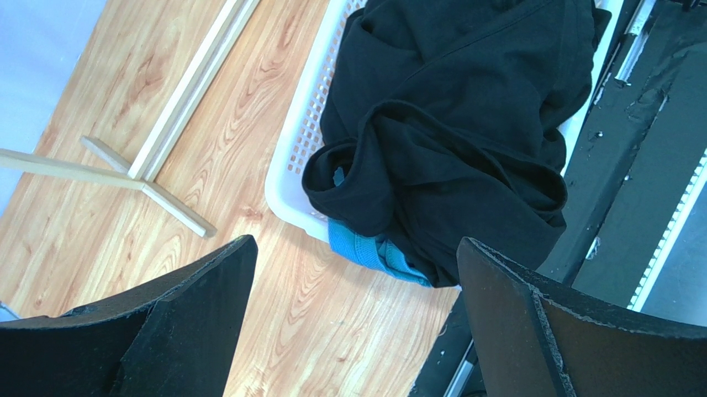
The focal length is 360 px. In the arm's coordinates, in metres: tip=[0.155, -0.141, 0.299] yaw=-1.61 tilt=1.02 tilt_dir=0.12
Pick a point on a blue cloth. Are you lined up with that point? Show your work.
Blue cloth: at (374, 252)
Spot straight below the gripper: (405, 248)
Offset right in the picture ≈ -0.028 m
Offset up in the picture ≈ -0.004 m
Picture right, in the arm's axes = (cos(yaw), sin(yaw)) = (cos(-1.61), sin(-1.61)) = (-0.039, -0.999)
Picture up, in the arm's axes = (-sin(yaw), cos(yaw)) = (0.999, -0.039)
Move = offset right * picture right + offset up * picture up = -0.028 * (-0.039, -0.999) + (-0.004) * (0.999, -0.039) = (-0.003, 0.028) m
New position = tip + move = (0.155, -0.141) + (-0.003, 0.028) = (0.152, -0.113) m
Length of the move = sqrt((-0.003)^2 + 0.028^2) = 0.028 m
Lined up (within 0.02 m)? 0.028 >= 0.02, so no
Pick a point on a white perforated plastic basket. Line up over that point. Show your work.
White perforated plastic basket: at (300, 135)
Spot straight below the gripper: (405, 248)
Offset right in the picture ≈ -0.117 m
Offset up in the picture ≈ 0.120 m
Picture right, in the arm's axes = (cos(yaw), sin(yaw)) = (cos(-1.61), sin(-1.61)) = (-0.039, -0.999)
Picture up, in the arm's axes = (-sin(yaw), cos(yaw)) = (0.999, -0.039)
Move = offset right * picture right + offset up * picture up = -0.117 * (-0.039, -0.999) + 0.120 * (0.999, -0.039) = (0.124, 0.112) m
New position = tip + move = (0.155, -0.141) + (0.124, 0.112) = (0.279, -0.029) m
Length of the move = sqrt(0.124^2 + 0.112^2) = 0.167 m
Already lined up (within 0.02 m)? 0.167 >= 0.02, so no
